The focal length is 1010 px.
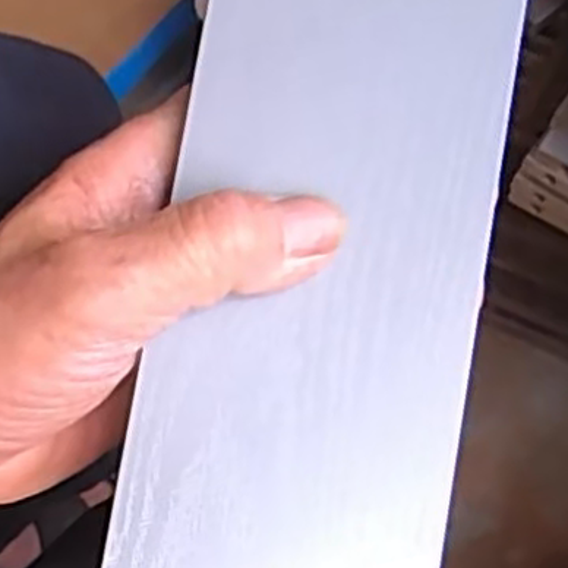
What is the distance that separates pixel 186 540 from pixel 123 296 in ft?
0.199

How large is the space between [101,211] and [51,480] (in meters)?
0.077

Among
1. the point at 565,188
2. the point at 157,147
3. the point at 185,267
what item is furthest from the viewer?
the point at 565,188

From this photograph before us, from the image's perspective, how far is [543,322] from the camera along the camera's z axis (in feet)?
2.537

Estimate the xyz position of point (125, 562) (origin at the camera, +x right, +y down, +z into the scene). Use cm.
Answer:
(-3.7, 6.6, 23.1)

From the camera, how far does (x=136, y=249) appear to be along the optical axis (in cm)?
22.4

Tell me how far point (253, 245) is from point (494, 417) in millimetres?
575

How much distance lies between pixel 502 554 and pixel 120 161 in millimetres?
571

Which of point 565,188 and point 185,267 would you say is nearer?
point 185,267

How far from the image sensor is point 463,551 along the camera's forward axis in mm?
734

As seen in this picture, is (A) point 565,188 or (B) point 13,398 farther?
(A) point 565,188

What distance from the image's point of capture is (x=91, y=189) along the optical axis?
9.74 inches

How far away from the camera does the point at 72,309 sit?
0.221 metres

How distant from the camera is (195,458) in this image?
0.778 ft

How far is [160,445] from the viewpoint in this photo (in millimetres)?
235

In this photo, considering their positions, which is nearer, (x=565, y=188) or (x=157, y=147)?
(x=157, y=147)

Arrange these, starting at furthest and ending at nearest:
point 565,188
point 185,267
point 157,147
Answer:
point 565,188, point 157,147, point 185,267

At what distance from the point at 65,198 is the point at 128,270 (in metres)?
0.035

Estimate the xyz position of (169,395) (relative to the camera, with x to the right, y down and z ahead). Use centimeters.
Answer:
(-2.7, 2.7, 23.7)

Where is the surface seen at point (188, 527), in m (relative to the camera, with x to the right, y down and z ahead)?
(-0.023, 0.058, 0.235)

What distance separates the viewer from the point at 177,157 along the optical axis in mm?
252

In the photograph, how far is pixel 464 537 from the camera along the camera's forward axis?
73.7 centimetres
